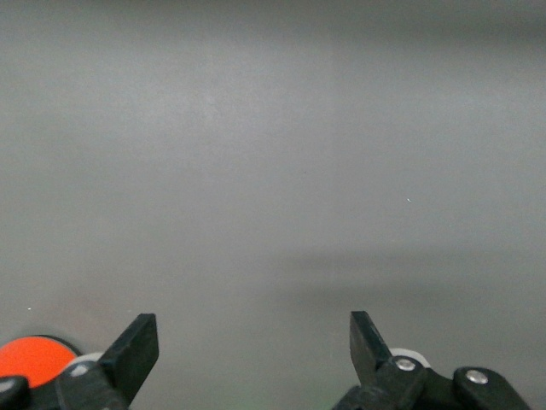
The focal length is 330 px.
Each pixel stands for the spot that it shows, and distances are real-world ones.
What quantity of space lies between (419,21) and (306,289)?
0.498 m

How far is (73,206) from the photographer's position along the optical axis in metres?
0.583

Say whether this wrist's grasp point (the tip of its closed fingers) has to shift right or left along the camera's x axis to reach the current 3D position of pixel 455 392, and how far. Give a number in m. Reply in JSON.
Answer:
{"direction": "right", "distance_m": 0.064}

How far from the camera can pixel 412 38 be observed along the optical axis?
1.806 ft

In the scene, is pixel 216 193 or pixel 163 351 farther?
pixel 163 351

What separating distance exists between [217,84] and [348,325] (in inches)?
19.40

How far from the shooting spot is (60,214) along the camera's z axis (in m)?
0.585

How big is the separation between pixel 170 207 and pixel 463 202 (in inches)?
20.62

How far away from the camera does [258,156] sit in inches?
22.61

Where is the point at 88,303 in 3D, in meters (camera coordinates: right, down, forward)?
(-0.347, 0.176, 0.607)

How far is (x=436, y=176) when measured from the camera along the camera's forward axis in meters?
0.582

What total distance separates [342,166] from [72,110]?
0.475m

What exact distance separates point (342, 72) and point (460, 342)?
545 mm

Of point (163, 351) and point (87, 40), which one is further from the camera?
point (163, 351)

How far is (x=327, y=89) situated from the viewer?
0.560 m

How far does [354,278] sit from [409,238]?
12.3 cm

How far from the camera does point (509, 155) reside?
57.8cm

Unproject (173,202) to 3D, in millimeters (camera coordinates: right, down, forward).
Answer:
(-180, -10, 584)

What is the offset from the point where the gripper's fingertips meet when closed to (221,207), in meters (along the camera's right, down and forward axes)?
(-0.086, -0.065, 0.421)

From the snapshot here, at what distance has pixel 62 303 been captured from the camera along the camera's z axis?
60.7 cm

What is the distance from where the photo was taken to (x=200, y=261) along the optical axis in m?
0.598

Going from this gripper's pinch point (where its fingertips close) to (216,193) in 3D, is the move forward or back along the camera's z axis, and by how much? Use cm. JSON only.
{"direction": "forward", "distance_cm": 41.8}

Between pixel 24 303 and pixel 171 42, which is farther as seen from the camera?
pixel 24 303

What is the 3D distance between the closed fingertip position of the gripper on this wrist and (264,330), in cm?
48.2

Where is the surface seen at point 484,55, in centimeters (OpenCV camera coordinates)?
(35.3, -25.9, 55.5)
